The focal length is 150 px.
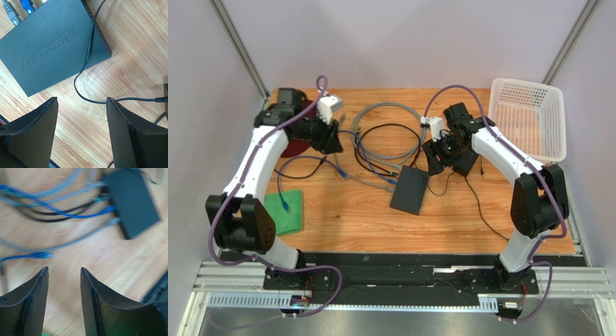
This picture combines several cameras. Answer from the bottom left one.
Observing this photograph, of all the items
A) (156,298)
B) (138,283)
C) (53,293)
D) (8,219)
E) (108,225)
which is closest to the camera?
(8,219)

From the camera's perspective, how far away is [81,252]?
1.183 feet

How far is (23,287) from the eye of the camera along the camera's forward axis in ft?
0.29

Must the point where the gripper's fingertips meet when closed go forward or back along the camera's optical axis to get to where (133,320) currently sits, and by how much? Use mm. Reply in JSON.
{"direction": "back", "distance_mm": 104}

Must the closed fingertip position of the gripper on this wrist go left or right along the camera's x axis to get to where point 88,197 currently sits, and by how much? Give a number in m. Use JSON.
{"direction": "right", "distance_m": 0.028}

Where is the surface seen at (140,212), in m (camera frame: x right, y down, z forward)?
(0.130, -0.092, 0.376)

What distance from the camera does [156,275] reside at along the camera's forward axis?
436mm

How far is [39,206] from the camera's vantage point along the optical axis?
32.2cm

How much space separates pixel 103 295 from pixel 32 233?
0.27 meters

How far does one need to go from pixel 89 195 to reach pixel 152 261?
0.24 meters

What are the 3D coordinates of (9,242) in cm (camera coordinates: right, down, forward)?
(-15.8, -2.0, 30.6)

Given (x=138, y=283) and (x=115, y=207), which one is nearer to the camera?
(x=115, y=207)

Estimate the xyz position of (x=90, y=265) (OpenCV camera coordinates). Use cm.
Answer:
(1.3, 3.3, 36.9)

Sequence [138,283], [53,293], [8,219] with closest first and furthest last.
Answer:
[8,219] → [53,293] → [138,283]

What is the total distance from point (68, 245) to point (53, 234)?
43mm

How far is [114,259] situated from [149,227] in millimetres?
115

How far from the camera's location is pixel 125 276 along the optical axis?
1.322 ft

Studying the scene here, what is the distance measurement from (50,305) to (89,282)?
0.894ft

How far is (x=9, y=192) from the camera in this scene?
299mm

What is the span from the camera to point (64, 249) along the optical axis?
0.35m

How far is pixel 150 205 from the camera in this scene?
384 mm

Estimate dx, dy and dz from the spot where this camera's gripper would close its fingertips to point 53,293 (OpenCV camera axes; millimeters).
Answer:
(-51, 75, 196)

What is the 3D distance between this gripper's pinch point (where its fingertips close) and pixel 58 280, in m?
0.21

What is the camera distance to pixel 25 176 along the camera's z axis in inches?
12.17

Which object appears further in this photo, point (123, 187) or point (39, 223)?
point (123, 187)

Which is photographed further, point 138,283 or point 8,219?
point 138,283

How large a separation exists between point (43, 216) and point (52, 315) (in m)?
0.23
